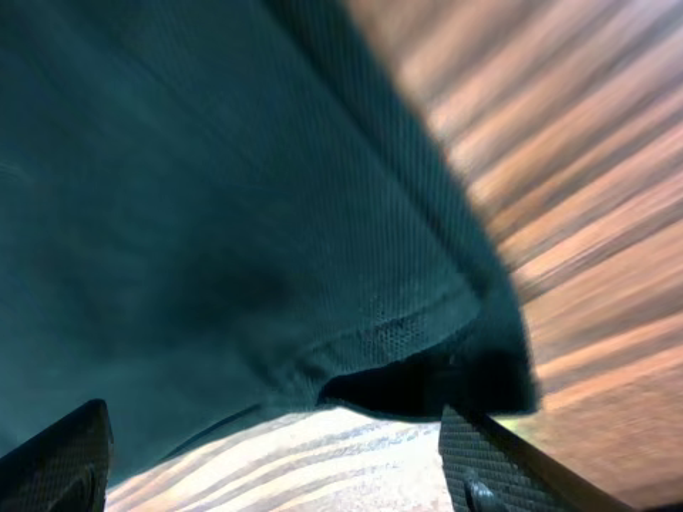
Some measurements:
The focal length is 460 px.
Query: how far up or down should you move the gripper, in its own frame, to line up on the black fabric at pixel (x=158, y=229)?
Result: up 3.9 cm
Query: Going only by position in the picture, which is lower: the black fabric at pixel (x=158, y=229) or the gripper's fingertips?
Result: the gripper's fingertips
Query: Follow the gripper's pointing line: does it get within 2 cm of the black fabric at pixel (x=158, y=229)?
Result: no
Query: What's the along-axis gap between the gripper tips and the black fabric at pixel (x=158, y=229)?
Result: 0.9 cm
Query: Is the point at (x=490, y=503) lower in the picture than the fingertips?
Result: yes
